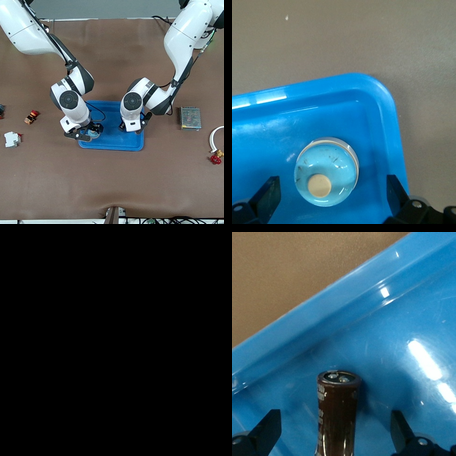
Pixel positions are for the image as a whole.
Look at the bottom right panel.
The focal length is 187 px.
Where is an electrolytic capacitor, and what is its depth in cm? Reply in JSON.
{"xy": [336, 417], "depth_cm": 11.6}
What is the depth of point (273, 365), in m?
0.138
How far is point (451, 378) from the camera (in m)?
0.133
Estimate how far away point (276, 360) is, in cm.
13.5
